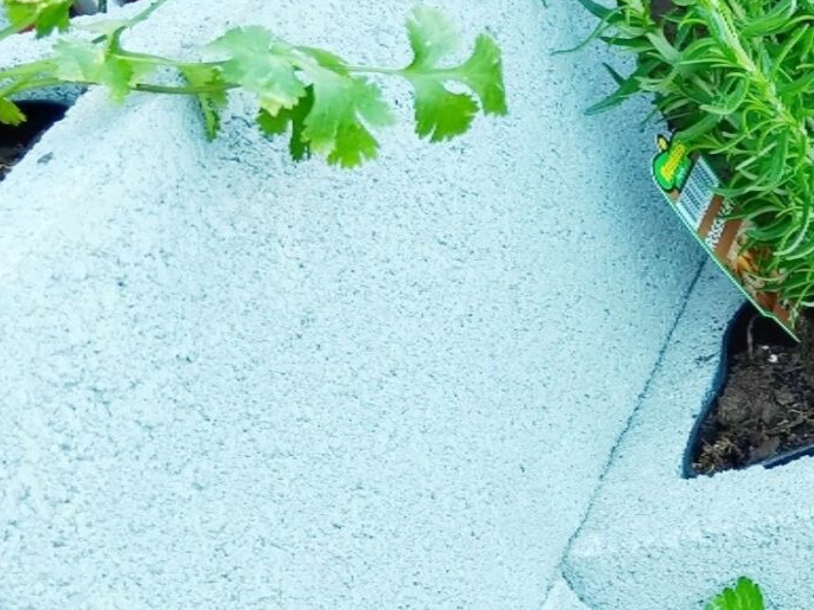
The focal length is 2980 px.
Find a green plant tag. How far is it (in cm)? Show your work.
Position in the image: (717, 226)
Endpoints: (658, 141), (794, 335)
Size in the image = √((794 - 658)² + (335 - 141)²) = 237 px
Real size ≈ 8.0 cm
Depth = focal length · real size / size in the image = 2980 · 8.0 / 237 = 100.6 cm
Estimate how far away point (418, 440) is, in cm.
89.8
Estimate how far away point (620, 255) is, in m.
1.037
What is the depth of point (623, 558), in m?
0.952
